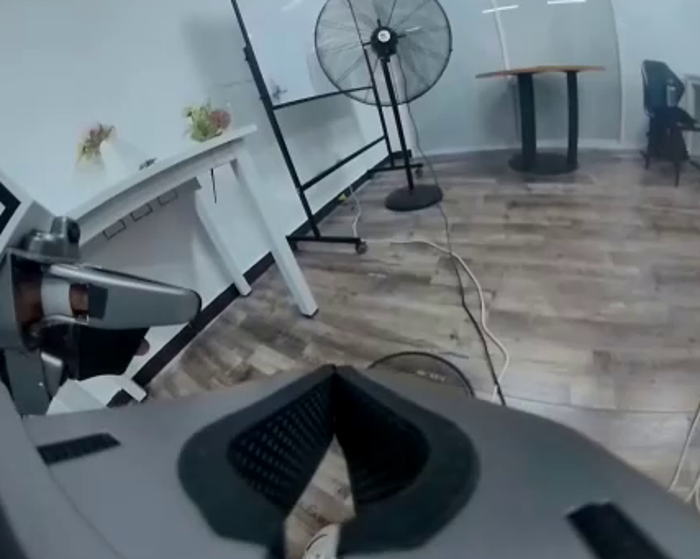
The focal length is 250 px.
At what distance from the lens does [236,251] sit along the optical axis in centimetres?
131.1

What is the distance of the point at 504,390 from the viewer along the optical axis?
0.606 m

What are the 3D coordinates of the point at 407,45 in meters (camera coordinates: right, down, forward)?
(0.346, -1.323, 1.024)

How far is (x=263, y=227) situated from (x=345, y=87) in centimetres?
124.3

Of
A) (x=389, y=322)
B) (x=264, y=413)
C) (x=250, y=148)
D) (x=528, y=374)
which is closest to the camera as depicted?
(x=264, y=413)

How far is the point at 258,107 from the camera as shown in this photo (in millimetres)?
1220

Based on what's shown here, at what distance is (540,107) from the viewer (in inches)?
66.13

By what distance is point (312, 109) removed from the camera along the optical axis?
1.569 metres

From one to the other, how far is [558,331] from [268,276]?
1.413 m

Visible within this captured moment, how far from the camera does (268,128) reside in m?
1.314

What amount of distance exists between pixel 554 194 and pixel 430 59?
43.61 inches

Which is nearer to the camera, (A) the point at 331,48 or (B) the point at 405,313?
(B) the point at 405,313

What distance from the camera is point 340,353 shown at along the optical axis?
0.884 meters

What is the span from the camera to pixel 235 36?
954 millimetres

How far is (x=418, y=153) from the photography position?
259.8cm

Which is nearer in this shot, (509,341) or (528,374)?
(528,374)

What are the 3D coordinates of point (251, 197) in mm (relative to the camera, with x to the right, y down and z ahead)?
(-321, -262, 736)

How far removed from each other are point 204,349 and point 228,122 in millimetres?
1009

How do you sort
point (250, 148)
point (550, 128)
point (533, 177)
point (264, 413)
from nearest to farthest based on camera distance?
1. point (264, 413)
2. point (250, 148)
3. point (533, 177)
4. point (550, 128)

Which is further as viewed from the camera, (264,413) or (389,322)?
(389,322)

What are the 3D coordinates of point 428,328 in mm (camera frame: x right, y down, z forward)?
(275, 176, 851)

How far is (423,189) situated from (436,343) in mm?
1298

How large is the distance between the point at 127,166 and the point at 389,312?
1.267 m
